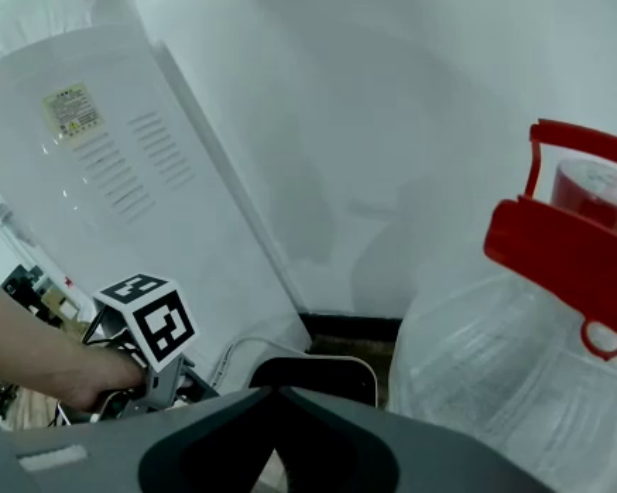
**Question:** Estimate the camera's range to the container at (312, 372). Report lengths in cm.
**Answer:** about 36.9 centimeters

**Question:** how far away is the spot at (158, 194) from the container at (312, 372)
Report lengths in cm.
**Answer:** about 40.1 centimeters

**Question:** Where along the depth axis is the spot at (359, 221), counting from the camera (cm)?
**Answer:** about 36.0 centimeters

**Question:** In this image, is the spot at (374, 158) over 20 centimeters away from the camera? Reply YES or NO.
**Answer:** YES

**Question:** is the spot at (141, 315) more distant from the lens than the spot at (379, 233)
Reply YES or NO.
**Answer:** NO

**Question:** Need to know the nearer one: the spot at (170, 310) or the spot at (158, 194).
**Answer:** the spot at (170, 310)

**Question:** Tell me how far into the scene the spot at (254, 245) sits, measured from the camera. Report lengths in cm.
**Answer:** about 40.3 centimeters

**Question:** What is the direct line distance between the spot at (359, 221) and the spot at (374, 158) (cm)?
**Answer:** about 10.4 centimeters

